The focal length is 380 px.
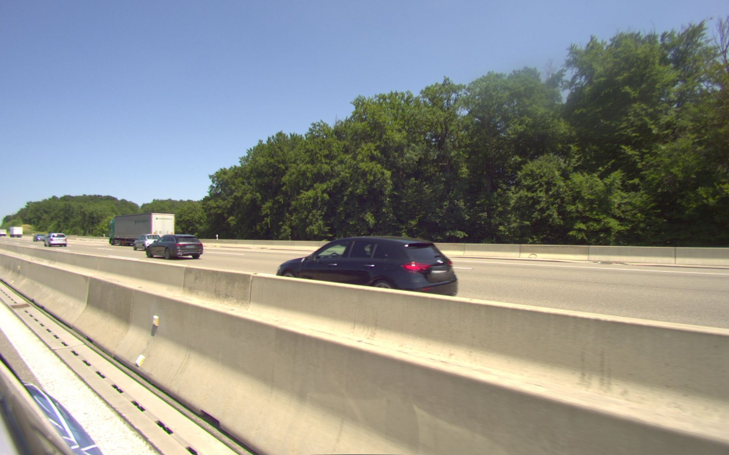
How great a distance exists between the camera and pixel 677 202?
113 feet

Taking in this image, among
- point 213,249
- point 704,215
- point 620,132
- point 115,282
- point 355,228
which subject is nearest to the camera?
point 115,282

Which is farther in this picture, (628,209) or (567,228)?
(567,228)

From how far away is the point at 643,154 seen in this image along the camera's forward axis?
36.4 m

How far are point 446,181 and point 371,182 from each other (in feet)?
35.7

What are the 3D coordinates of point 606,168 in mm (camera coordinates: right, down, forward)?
(24458, -5584, 37364)

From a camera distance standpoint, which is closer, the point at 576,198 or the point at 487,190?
the point at 576,198

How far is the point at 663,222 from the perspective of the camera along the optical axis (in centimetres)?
3259

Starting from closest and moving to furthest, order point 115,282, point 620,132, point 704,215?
point 115,282
point 704,215
point 620,132

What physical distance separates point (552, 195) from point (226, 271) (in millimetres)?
33530

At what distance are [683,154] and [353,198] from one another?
3594 cm

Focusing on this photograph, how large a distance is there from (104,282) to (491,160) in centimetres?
4906

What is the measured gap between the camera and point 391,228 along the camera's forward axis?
191 feet

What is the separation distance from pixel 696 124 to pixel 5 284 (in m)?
46.0

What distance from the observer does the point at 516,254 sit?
22199mm

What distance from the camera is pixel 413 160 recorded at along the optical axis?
164 feet

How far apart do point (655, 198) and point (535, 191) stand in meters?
9.90

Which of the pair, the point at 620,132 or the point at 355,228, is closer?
the point at 620,132

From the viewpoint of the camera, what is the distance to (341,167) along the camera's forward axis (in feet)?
178

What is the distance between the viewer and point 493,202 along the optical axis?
166 ft

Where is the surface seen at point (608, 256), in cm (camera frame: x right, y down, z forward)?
(1266, 148, 1922)

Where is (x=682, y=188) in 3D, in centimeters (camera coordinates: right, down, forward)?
(2976, -342, 3485)

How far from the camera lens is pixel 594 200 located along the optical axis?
35181 millimetres
